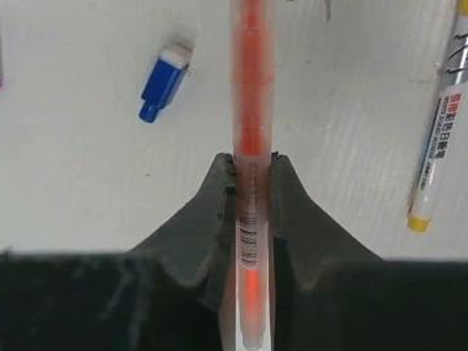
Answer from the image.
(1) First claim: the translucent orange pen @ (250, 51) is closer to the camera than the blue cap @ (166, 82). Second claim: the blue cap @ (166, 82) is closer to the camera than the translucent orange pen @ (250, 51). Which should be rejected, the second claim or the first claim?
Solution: the second claim
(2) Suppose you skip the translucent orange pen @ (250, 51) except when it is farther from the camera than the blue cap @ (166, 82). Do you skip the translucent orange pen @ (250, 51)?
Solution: yes
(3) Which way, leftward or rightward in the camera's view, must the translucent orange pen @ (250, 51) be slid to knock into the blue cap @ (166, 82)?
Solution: leftward
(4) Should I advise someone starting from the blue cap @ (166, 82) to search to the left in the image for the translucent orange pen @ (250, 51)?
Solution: no
